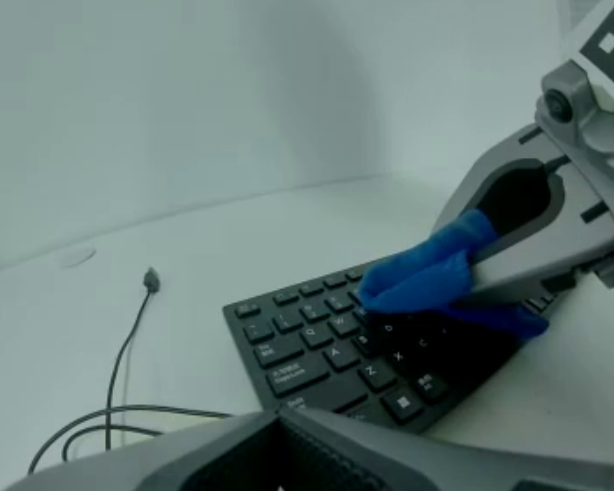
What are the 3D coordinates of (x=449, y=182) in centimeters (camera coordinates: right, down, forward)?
(32.7, -14.9, 58.1)

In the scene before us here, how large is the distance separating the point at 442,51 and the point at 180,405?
890mm

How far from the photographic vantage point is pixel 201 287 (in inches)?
9.41

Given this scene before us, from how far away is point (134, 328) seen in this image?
18.6 cm

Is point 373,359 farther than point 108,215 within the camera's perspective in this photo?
No

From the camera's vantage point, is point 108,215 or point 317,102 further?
point 317,102

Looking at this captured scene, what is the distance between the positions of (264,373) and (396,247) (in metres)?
0.220

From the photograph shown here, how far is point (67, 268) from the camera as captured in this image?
0.955 feet

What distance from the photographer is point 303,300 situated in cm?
18.1

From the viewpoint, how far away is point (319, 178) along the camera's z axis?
0.575m

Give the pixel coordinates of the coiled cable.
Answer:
[108, 409]

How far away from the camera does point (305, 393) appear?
128mm

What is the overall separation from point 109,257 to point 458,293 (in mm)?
391

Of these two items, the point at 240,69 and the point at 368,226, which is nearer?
the point at 368,226

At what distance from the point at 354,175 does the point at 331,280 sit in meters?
0.470

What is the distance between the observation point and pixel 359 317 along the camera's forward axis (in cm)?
16.4

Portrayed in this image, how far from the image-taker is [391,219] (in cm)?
37.4

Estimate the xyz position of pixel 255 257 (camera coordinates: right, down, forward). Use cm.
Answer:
(-5.5, 1.3, 28.5)
